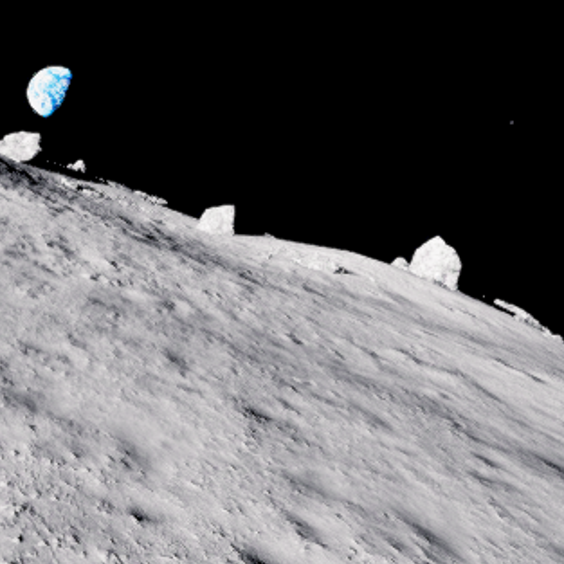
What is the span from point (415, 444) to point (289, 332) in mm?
6539

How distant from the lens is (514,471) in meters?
11.2

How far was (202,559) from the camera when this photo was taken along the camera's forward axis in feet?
18.5

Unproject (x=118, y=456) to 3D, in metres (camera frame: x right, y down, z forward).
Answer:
(-2.09, 2.24, 7.08)

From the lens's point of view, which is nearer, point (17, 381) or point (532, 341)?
point (17, 381)

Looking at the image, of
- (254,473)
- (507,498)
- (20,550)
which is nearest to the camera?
(20,550)

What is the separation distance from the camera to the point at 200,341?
13279 millimetres

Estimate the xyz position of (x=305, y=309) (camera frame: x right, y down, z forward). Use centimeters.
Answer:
(82, 110, 2172)

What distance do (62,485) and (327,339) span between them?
477 inches

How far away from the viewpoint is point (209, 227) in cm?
4278

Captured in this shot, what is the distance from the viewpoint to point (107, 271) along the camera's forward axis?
17404 mm

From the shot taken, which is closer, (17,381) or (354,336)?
(17,381)

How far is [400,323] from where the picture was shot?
2556 centimetres

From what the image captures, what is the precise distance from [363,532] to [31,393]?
4.95 metres

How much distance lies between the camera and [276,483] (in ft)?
25.5

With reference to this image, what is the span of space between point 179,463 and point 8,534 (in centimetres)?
263

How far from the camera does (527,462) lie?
1199 centimetres

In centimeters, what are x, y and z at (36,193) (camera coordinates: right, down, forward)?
(-1278, -448, 2948)

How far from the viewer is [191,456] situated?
7.73 m

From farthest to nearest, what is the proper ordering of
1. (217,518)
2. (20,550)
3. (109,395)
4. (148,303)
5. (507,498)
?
(148,303), (507,498), (109,395), (217,518), (20,550)

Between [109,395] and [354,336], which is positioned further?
[354,336]

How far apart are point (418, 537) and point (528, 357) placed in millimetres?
20746

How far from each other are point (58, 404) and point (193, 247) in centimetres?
2381
